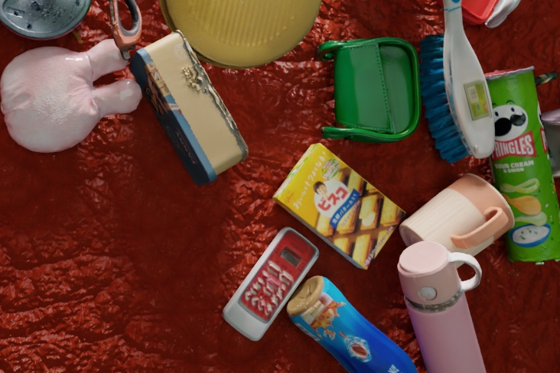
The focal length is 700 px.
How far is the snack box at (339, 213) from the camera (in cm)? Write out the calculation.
Opposite edges: (293, 167), (386, 242)
Actual size parallel to the image plane: about 14.4 cm
Size in pixels = sqrt((386 - 293)^2 + (242 - 167)^2) = 119 px
Depth = focal length * actual size / size in pixels = 700 * 14.4 / 119 = 84.7 cm
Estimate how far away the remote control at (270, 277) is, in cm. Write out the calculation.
Opposite edges: (304, 236), (236, 330)
Actual size parallel to the image plane: about 13.8 cm
Size in pixels = sqrt((304 - 236)^2 + (330 - 236)^2) = 116 px
Depth = focal length * actual size / size in pixels = 700 * 13.8 / 116 = 83.3 cm
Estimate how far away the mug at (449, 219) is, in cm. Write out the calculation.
Opposite edges: (406, 246), (491, 184)
Actual size parallel to the image plane: about 12.4 cm
Size in pixels = sqrt((491 - 406)^2 + (246 - 184)^2) = 105 px
Depth = focal length * actual size / size in pixels = 700 * 12.4 / 105 = 82.7 cm
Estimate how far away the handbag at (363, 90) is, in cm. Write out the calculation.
Opposite edges: (369, 38), (369, 142)
Actual size parallel to the image plane: about 12.6 cm
Size in pixels = 142 - 38 = 104 px
Depth = focal length * actual size / size in pixels = 700 * 12.6 / 104 = 84.8 cm
